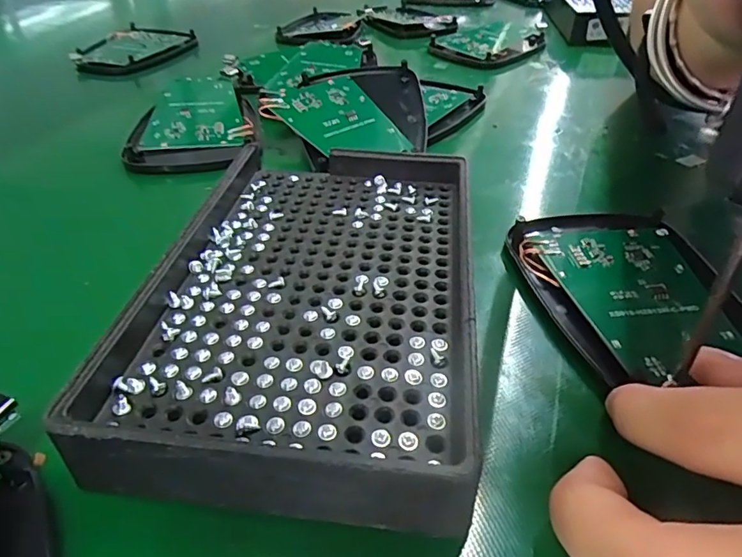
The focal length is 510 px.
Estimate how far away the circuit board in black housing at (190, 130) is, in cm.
26.7
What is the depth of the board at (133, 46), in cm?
37.8
